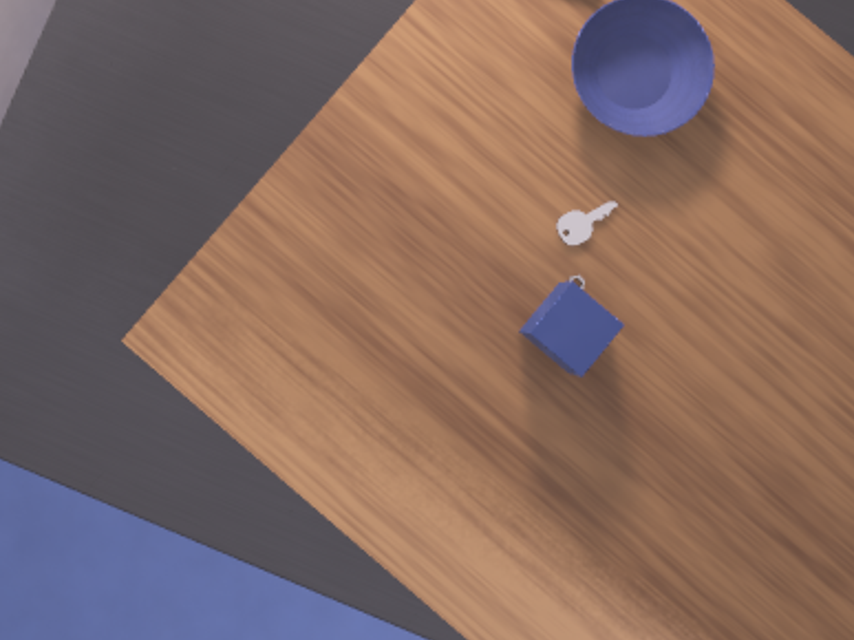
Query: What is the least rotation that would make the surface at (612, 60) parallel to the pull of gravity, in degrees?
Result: approx. 89°
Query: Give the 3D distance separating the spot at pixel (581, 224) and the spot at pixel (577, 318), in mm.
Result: approx. 70 millimeters
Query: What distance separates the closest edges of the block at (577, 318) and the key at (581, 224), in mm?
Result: approx. 24 millimeters
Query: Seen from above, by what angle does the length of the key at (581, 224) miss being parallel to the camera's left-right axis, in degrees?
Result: approx. 29°
